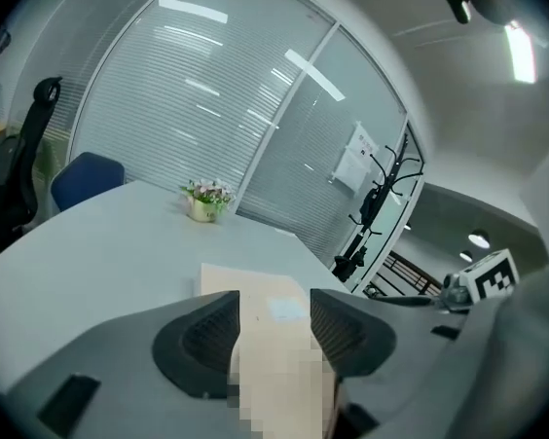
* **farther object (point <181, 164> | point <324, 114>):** point <324, 114>
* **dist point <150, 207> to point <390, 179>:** 129 centimetres
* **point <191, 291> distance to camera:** 25 centimetres
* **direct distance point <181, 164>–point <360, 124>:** 122 centimetres
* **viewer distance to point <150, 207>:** 43 centimetres
